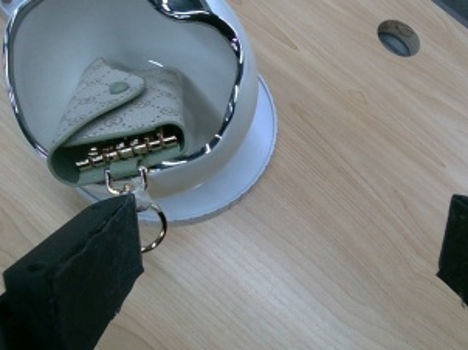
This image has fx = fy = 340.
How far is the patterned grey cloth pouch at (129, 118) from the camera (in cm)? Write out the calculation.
Actual span ≈ 5.8 cm
Edges: (58, 125), (182, 113)
Span in the image = sqrt((182 - 58)^2 + (125 - 113)^2) = 125 px
Distance = focal length * actual span / span in the image = 340 * 5.8 / 125 = 15.8 cm
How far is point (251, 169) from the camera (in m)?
0.249
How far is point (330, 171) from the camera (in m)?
0.279
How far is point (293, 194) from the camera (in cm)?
26.5
